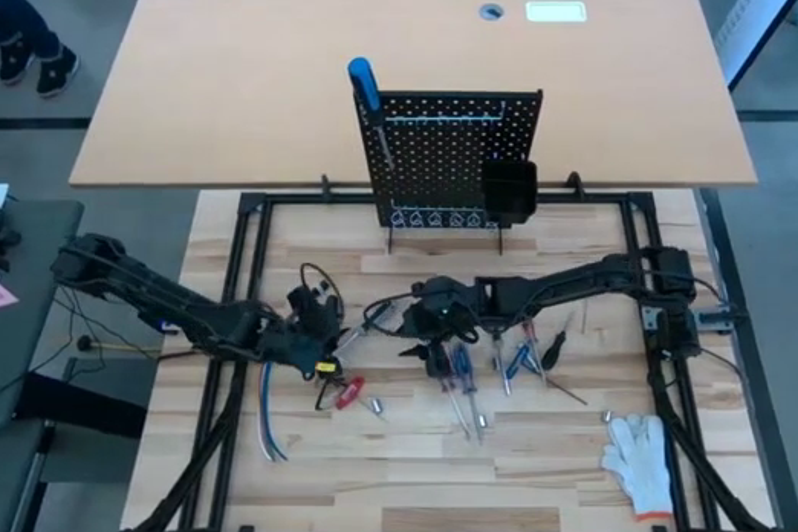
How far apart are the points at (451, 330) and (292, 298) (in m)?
0.32
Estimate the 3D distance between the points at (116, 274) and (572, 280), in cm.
67.1
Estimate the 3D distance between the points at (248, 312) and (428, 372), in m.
0.32
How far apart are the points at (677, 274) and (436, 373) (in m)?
0.41
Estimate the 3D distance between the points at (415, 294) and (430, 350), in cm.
10.9
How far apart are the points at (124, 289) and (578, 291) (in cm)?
67.0
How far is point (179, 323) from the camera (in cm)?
85.7
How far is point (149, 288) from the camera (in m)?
0.73
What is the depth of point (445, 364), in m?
0.87
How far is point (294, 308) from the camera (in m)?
0.94
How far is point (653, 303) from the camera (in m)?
0.71
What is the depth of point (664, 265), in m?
0.70
